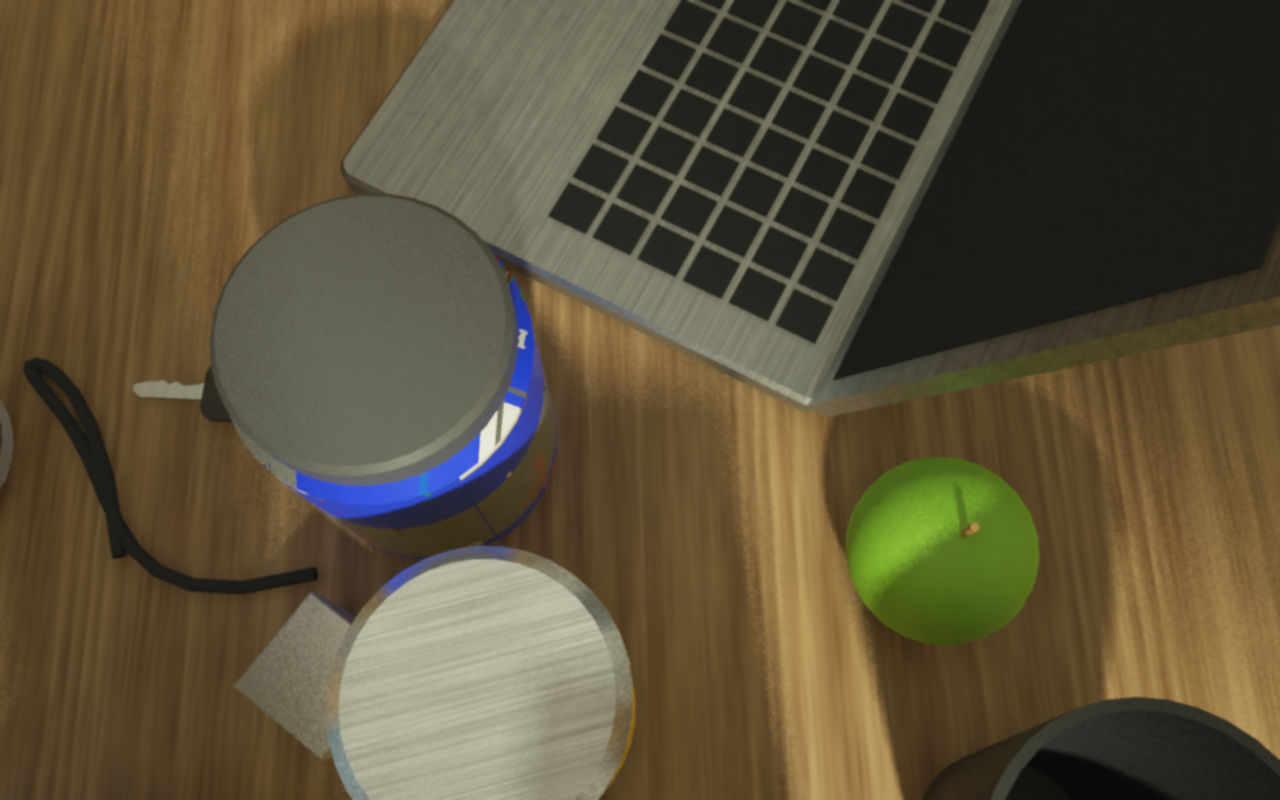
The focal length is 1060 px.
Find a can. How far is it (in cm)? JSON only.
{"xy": [481, 684], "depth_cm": 25.3}
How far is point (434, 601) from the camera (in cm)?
25.9
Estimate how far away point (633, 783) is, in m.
0.35
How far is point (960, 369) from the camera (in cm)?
29.7
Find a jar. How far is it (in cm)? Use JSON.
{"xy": [388, 373], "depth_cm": 27.2}
